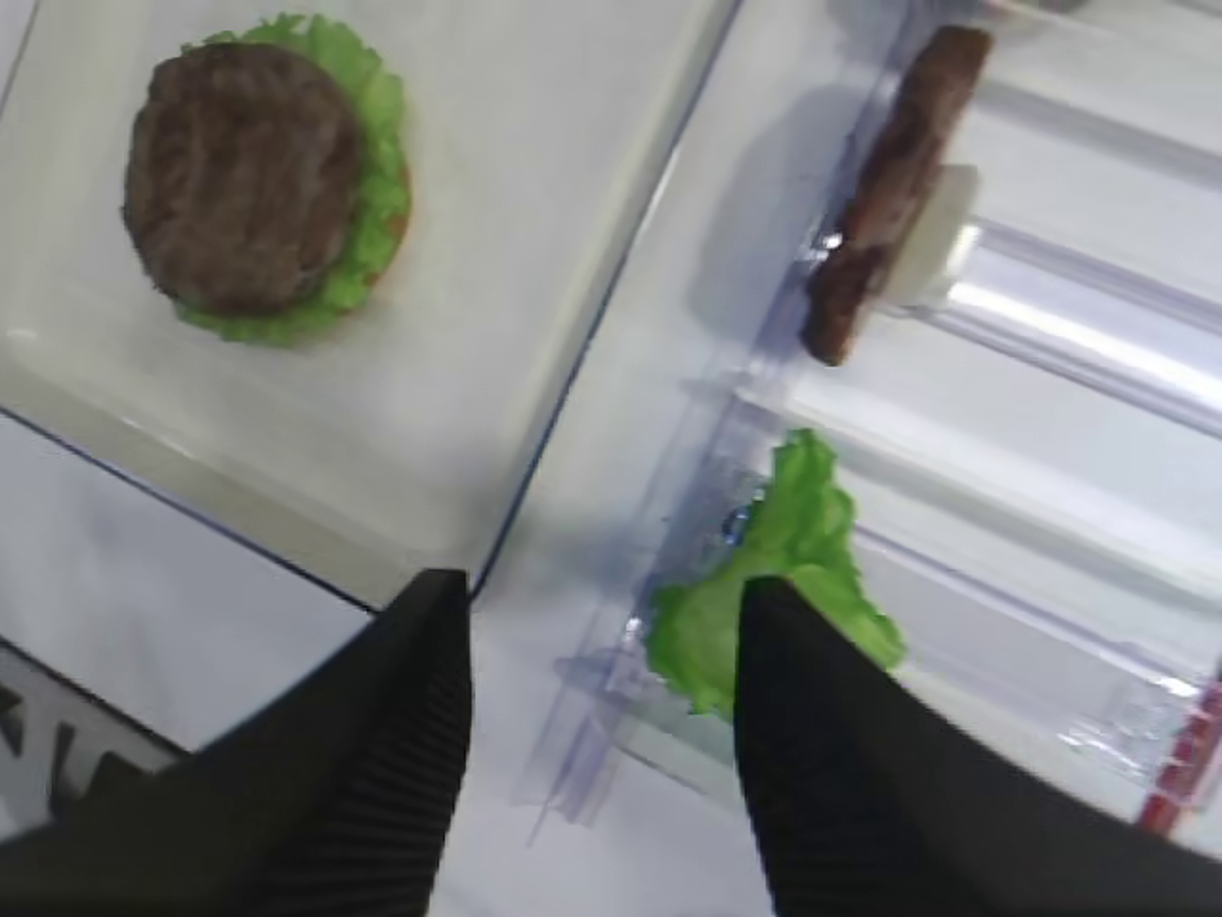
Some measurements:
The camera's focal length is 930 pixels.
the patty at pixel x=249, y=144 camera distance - 31 centimeters
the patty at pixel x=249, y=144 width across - 8 centimeters
